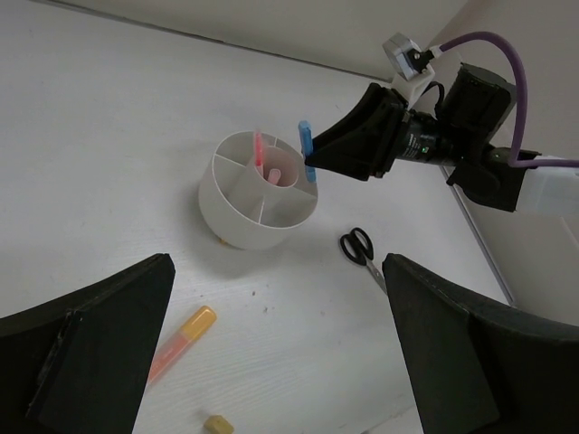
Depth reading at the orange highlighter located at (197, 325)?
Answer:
0.408 m
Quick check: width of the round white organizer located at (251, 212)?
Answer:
0.141 m
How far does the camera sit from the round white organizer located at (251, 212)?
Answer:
0.447 m
